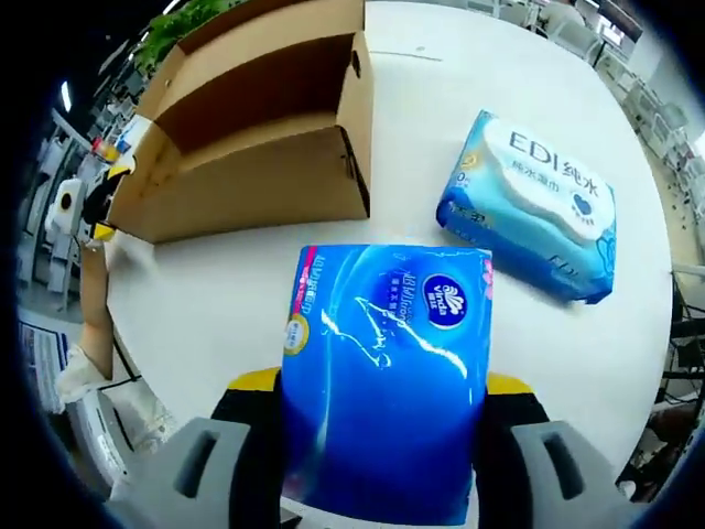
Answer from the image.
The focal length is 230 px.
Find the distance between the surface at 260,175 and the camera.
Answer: The depth is 113mm.
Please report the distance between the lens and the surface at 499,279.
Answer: 147mm from the camera.
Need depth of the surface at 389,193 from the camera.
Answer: Maybe 173mm.
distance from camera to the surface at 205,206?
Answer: The surface at 205,206 sits about 136mm away.
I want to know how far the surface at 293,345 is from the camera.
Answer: Depth: 81mm.
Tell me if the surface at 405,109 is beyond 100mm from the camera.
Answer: yes
